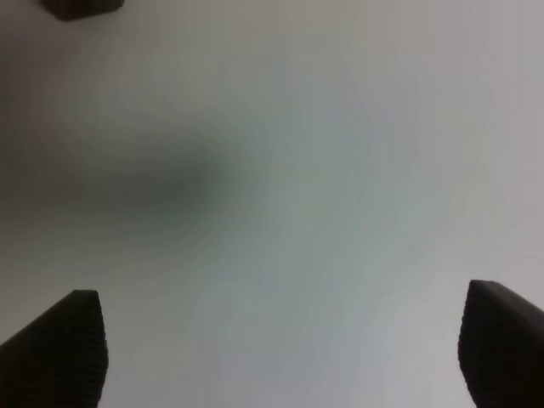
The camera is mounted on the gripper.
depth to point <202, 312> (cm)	26.8
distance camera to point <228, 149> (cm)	27.2
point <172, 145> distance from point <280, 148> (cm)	5.6
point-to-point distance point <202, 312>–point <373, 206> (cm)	10.7
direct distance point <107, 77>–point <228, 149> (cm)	7.1
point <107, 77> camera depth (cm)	26.7
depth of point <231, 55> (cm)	27.3
